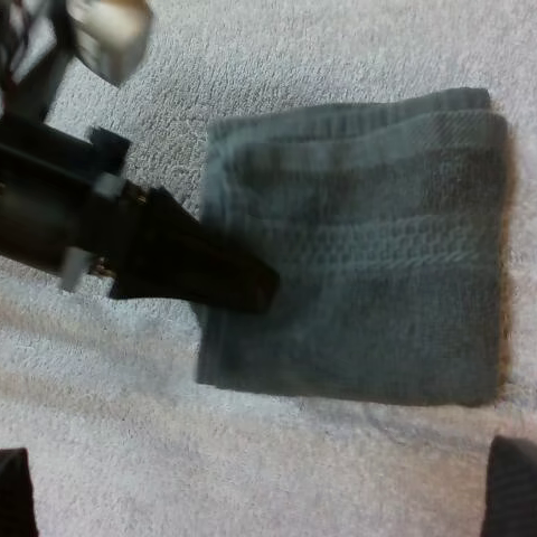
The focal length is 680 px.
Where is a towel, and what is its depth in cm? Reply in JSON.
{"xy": [376, 247], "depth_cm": 32.6}
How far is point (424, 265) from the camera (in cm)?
31.4
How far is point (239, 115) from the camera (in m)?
0.391
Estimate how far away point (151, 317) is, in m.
0.386
